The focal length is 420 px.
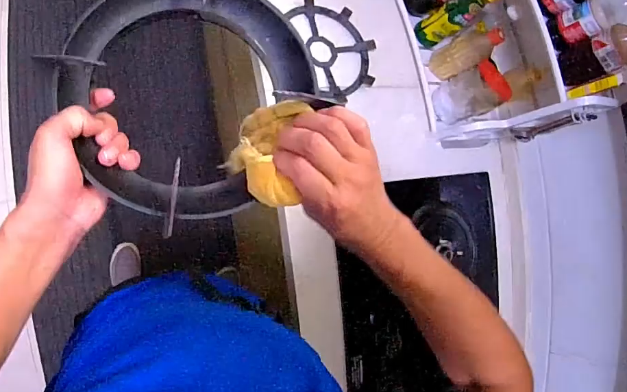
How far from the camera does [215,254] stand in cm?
126.8

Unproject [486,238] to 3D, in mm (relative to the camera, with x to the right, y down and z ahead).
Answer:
(422, 90, 951)

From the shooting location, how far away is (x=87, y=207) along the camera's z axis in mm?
306

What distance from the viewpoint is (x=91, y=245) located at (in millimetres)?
1255

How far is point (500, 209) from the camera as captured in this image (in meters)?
0.984

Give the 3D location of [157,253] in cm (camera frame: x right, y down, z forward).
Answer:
(-51.5, 18.9, 132.1)

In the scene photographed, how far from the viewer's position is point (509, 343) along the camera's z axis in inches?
14.80

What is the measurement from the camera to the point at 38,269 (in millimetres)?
276

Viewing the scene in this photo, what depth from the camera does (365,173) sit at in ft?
1.210

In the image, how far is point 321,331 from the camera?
768 millimetres

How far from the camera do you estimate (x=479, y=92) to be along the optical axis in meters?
0.795

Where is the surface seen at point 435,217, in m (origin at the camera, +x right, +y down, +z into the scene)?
(0.271, 0.042, 0.902)
